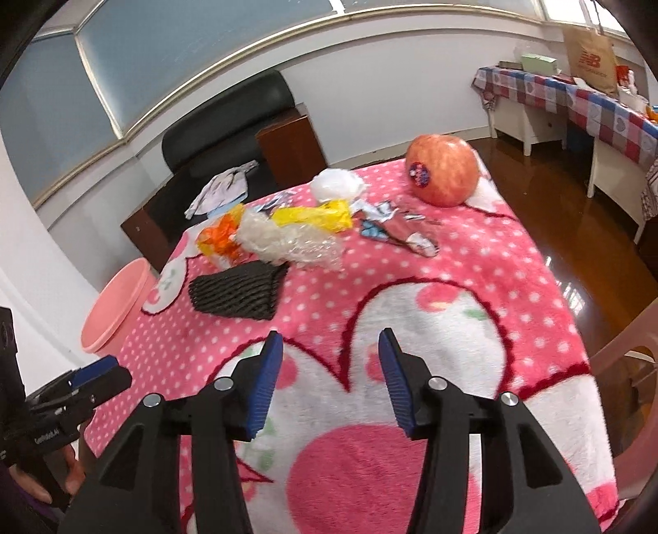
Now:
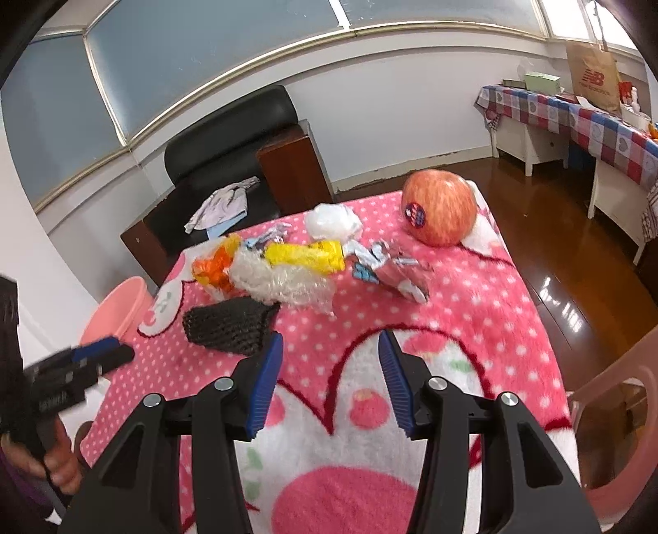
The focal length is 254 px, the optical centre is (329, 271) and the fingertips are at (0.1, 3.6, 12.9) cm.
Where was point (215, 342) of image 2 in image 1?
[223, 307]
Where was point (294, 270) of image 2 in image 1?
[303, 229]
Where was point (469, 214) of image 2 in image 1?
[471, 174]
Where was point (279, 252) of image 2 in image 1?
[286, 214]
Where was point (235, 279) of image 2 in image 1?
[243, 240]
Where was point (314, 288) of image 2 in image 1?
[323, 246]
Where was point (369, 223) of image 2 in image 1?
[373, 188]
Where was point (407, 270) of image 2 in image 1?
[415, 223]
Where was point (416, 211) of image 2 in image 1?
[420, 171]
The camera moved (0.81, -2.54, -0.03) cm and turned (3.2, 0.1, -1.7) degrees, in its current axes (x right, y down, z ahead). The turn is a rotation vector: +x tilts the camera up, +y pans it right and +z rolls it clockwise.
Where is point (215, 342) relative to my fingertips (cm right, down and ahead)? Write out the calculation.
Match in image 1: (223, 307)
Lens distortion: too large to triangulate
Estimated depth ≈ 22.3 cm
Right of the camera ≈ -11.1 cm
Down from the camera ≈ 7.0 cm
From the fingertips = (right, down, depth) − fingertips = (-11.1, 7.0, 22.3) − (0.1, 3.6, 12.9) = (-11.2, 3.4, 9.4) cm
If I closed now, would that point be between the fingertips? no
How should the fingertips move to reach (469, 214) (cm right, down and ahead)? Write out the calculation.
Match in image 1: (471, 174)
Lens distortion: too large to triangulate
Estimated depth ≈ 21.4 cm
Right of the camera ≈ 13.5 cm
Down from the camera ≈ -5.5 cm
From the fingertips = (right, down, depth) − fingertips = (13.5, -5.5, 21.4) − (0.1, 3.6, 12.9) = (13.4, -9.1, 8.5) cm
If I closed now, would that point be between the fingertips? no
